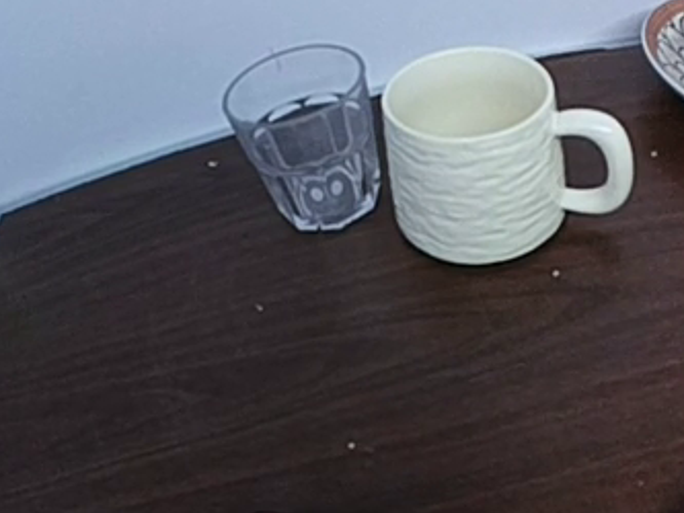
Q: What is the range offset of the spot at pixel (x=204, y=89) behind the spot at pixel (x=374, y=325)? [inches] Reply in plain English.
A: 6.5 inches farther.
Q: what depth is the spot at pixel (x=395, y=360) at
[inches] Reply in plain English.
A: The depth is 13.7 inches.
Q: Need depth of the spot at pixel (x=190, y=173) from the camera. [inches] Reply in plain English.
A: 20.2 inches, roughly.
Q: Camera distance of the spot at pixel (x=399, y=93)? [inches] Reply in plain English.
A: The camera is 14.6 inches from the spot at pixel (x=399, y=93).
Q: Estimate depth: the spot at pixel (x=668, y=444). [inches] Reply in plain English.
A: Looks like 11.0 inches.
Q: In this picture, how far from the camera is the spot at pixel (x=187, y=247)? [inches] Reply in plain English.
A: That's 17.8 inches.
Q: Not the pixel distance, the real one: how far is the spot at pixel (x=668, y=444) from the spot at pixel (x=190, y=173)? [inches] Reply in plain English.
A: Around 14.9 inches, point to point.
